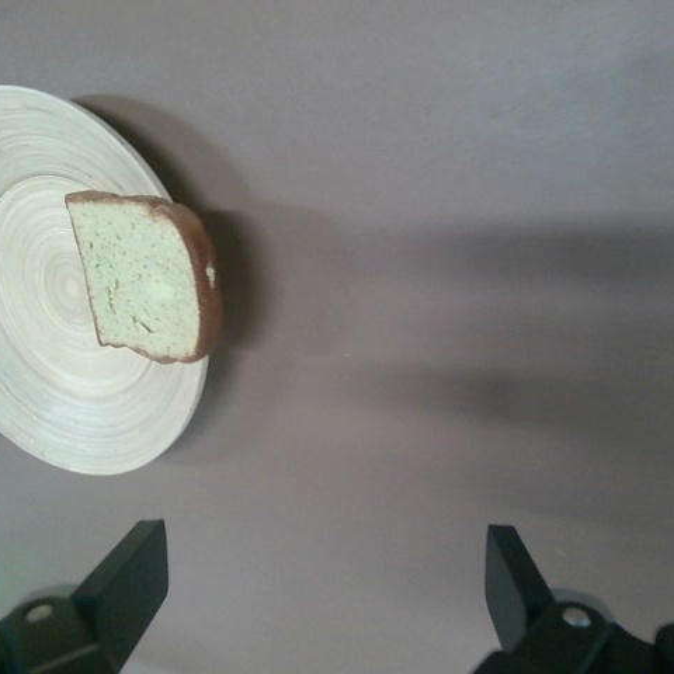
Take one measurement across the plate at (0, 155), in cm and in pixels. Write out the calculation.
Actual span ≈ 30.5 cm
Edges: (2, 86), (94, 474)
Apparent span = √((94 − 2)² + (474 − 86)²) = 399 px
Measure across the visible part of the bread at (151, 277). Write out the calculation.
Actual span ≈ 10.9 cm
Edges: (132, 196), (171, 360)
Apparent span = √((171 − 132)² + (360 − 196)²) = 169 px
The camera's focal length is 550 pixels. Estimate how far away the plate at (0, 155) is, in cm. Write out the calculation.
Distance = focal length × actual span ÷ apparent span = 550 × 30.5 ÷ 399 = 42.0 cm
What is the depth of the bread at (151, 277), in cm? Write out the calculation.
Distance = focal length × actual span ÷ apparent span = 550 × 10.9 ÷ 169 = 35.5 cm
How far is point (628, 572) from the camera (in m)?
0.359
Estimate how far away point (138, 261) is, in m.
0.358
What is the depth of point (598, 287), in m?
0.314
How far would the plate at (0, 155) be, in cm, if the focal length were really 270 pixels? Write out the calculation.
Distance = focal length × actual span ÷ apparent span = 270 × 30.5 ÷ 399 = 20.6 cm
